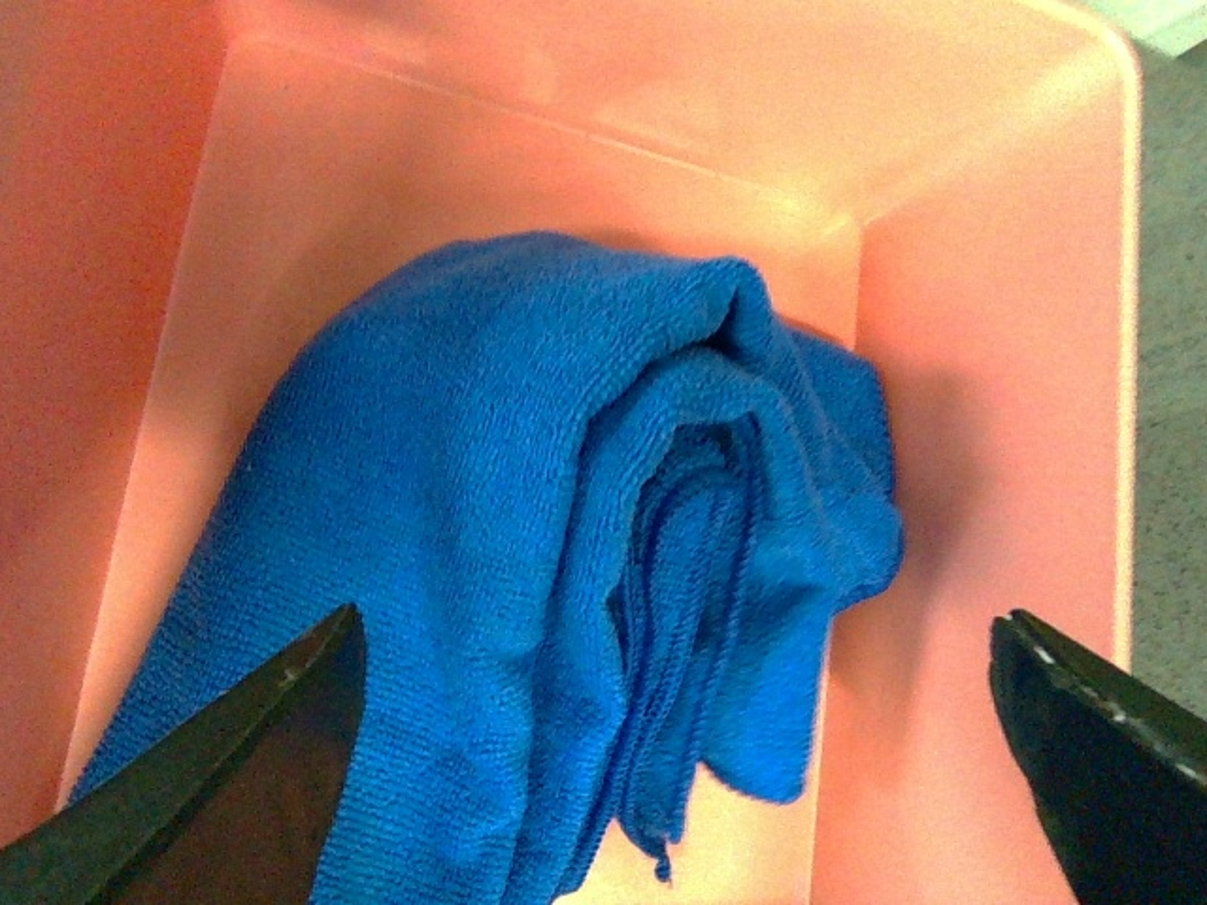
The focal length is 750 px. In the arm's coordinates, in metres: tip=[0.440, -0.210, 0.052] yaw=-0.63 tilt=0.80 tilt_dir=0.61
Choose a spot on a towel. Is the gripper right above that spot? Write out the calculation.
Towel: pixel (566, 564)
Going straight down, the gripper lands at: (537, 629)
Error right in the picture ≈ 0.006 m
Error up in the picture ≈ 0.014 m
Picture right, in the arm's axes = (cos(yaw), sin(yaw)) = (cos(-0.63), sin(-0.63)) = (0.808, -0.589)
Picture up, in the arm's axes = (-sin(yaw), cos(yaw)) = (0.589, 0.808)
Move = error right × picture right + error up × picture up = 0.006 × (0.808, -0.589) + 0.014 × (0.589, 0.808) = (0.013, 0.008) m
Goal = tip + move = (0.440, -0.210) + (0.013, 0.008) = (0.453, -0.202) m
Length of the move = √(0.013² + 0.008²) = 0.015 m
Lined up (within 0.02 m)? 0.015 < 0.02, so yes
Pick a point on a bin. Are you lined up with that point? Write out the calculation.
Bin: pixel (981, 453)
Going straight down, the gripper lands at: (537, 629)
Error right in the picture ≈ 0.121 m
Error up in the picture ≈ 0.048 m
Picture right, in the arm's axes = (cos(yaw), sin(yaw)) = (cos(-0.63), sin(-0.63)) = (0.808, -0.589)
Picture up, in the arm's axes = (-sin(yaw), cos(yaw)) = (0.589, 0.808)
Move = error right × picture right + error up × picture up = 0.121 × (0.808, -0.589) + 0.048 × (0.589, 0.808) = (0.126, -0.032) m
Goal = tip + move = (0.440, -0.210) + (0.126, -0.032) = (0.566, -0.242) m
Length of the move = √(0.126² + (-0.032)²) = 0.130 m
Lined up (within 0.02 m)? 0.130 ≥ 0.02, so no
